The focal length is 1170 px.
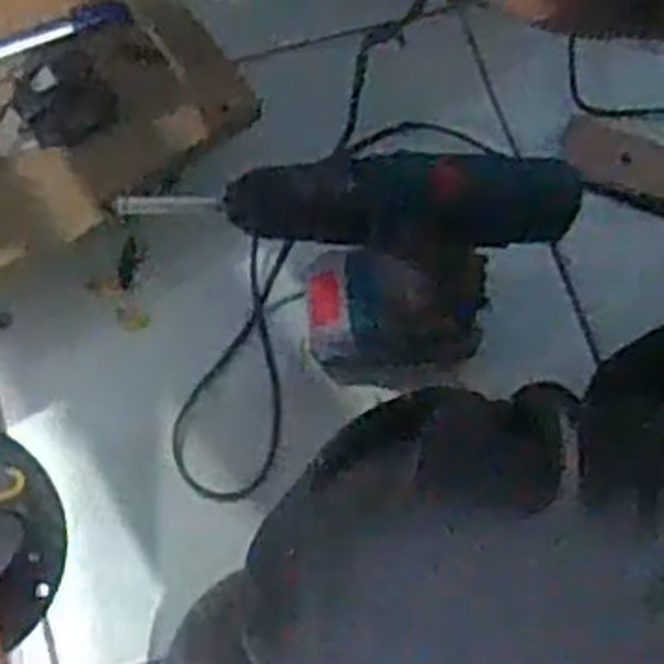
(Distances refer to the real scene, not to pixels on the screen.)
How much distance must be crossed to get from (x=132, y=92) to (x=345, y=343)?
218 mm

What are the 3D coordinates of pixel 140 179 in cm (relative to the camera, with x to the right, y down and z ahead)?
(-12.6, -10.1, 76.1)

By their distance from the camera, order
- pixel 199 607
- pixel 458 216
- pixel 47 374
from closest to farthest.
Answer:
1. pixel 458 216
2. pixel 199 607
3. pixel 47 374

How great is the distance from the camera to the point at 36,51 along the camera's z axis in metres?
0.76

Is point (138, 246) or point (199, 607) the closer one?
point (199, 607)

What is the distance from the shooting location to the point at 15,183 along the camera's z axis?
75.2 cm

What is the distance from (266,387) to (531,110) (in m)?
0.29

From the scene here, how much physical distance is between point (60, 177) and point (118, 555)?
248 mm

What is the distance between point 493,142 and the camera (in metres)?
0.88

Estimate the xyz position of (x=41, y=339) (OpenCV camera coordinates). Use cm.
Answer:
(-20.0, 0.5, 79.5)

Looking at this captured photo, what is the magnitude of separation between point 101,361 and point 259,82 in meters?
0.23

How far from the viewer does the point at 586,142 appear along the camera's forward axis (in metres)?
0.87

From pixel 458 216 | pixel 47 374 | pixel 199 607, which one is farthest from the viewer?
pixel 47 374

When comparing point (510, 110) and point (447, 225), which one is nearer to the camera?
point (447, 225)

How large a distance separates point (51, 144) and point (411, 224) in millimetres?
265

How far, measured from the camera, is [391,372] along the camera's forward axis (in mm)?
805

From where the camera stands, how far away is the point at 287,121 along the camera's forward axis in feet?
2.62

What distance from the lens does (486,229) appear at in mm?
630

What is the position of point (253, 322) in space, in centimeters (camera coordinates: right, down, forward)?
(-5.4, -0.6, 80.2)

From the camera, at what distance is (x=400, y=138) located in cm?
86.3

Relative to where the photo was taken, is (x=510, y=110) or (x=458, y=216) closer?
(x=458, y=216)

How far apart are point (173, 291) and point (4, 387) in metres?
0.14

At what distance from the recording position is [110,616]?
740 mm
